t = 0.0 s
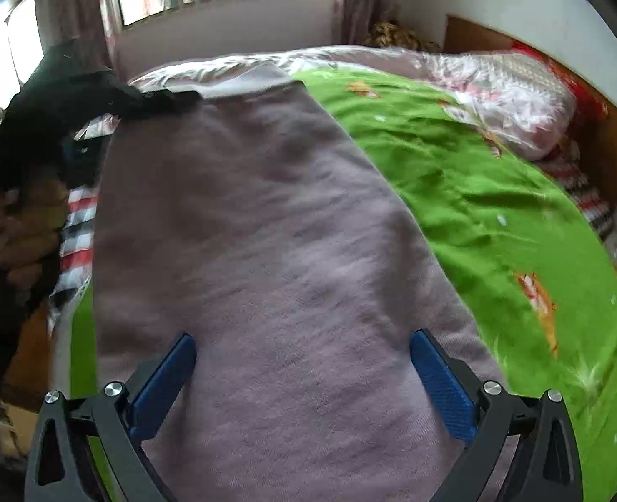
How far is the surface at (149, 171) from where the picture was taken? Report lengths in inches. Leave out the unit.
5.1

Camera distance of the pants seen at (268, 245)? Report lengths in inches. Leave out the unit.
5.0

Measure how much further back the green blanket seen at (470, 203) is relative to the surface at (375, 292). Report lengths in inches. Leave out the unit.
2.8

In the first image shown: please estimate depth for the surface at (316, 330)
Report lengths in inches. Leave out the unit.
4.1

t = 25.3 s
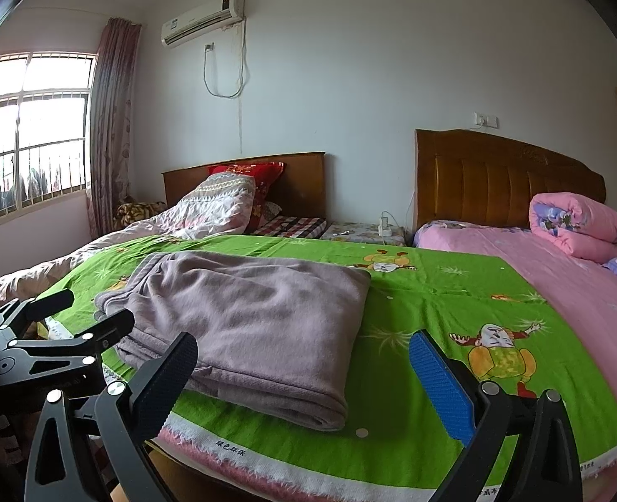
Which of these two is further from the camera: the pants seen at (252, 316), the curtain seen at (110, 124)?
curtain

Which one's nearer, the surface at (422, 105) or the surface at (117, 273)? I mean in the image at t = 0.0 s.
surface at (117, 273)

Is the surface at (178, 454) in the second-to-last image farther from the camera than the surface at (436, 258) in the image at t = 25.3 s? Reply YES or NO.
NO

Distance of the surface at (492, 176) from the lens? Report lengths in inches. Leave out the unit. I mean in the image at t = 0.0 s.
8.1

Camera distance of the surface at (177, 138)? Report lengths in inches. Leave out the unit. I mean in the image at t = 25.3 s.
74.1

